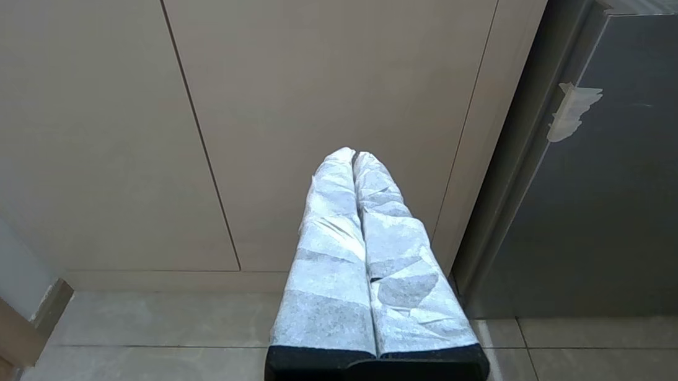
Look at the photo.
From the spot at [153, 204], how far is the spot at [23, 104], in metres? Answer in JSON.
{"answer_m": 0.282}
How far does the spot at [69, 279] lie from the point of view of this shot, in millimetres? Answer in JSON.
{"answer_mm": 1007}
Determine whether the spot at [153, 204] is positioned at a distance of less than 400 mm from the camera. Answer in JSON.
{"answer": false}
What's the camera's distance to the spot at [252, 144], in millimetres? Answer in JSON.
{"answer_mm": 698}
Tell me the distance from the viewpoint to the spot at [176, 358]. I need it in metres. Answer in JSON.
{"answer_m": 0.948}
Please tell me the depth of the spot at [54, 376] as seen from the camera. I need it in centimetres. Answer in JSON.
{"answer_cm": 91.0}
